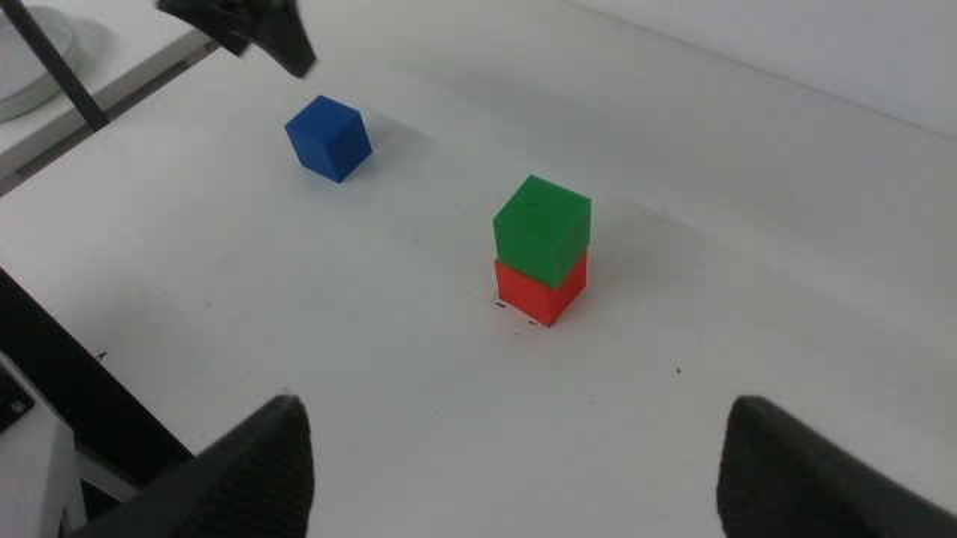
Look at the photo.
Depth reading at the green cube seen at 543,218? A rough figure will do. 45 cm
Compute the distance along the gripper's forward axis from the finger tips to the red cube seen at 543,301. A rough figure will do. 36 cm
The gripper must shift which way to line up with the green cube seen at 543,218, left or right? Right
Is the red cube seen at 543,301 leftward or rightward of the gripper? Right
